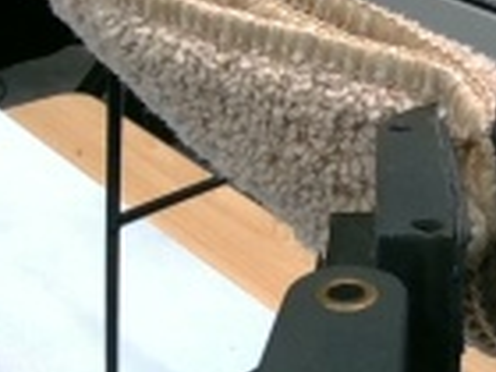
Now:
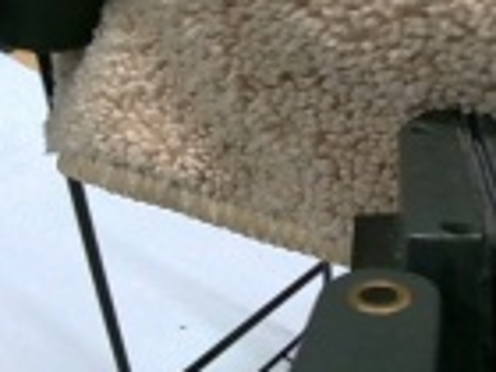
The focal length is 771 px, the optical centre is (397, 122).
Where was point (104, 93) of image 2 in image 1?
moved
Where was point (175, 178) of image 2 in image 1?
moved
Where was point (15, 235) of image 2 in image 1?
out of view
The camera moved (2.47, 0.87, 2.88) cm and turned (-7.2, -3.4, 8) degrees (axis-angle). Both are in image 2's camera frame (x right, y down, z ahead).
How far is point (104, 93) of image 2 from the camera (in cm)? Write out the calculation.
Same point in image 1: it moved, so can't triangulate
Estimated depth ≈ 13.8 cm
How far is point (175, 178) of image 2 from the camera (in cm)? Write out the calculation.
Same point in image 1: it moved, so can't triangulate
Estimated depth ≈ 13.8 cm
